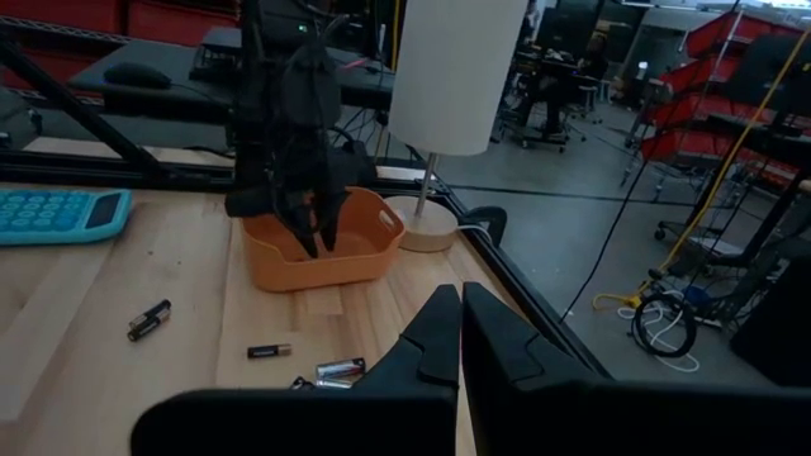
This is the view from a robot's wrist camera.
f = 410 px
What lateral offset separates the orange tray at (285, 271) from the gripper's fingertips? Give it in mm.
With respect to the gripper tips, the lateral displacement of the orange tray at (285, 271) is 160mm to the left.
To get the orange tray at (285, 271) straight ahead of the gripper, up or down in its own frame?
In gripper coordinates, pointing straight at the orange tray at (285, 271) requires the gripper to move down.
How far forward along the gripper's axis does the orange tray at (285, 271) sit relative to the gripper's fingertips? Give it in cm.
The fingertips would draw level with the orange tray at (285, 271) after a forward move of 34.9cm.
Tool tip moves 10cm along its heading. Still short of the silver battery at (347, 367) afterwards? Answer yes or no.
yes
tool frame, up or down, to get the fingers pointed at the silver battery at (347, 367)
To aim directly at the silver battery at (347, 367), the end effector must shift, in its own frame, down.
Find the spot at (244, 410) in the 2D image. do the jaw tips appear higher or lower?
In the 2D image, the jaw tips appear higher than the spot at (244, 410).
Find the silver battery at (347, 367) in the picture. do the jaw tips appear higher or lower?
The jaw tips are higher in the picture.
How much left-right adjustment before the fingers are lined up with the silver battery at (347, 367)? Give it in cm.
Laterally, the silver battery at (347, 367) lies away from the gripper tips by 7.4cm to the left.
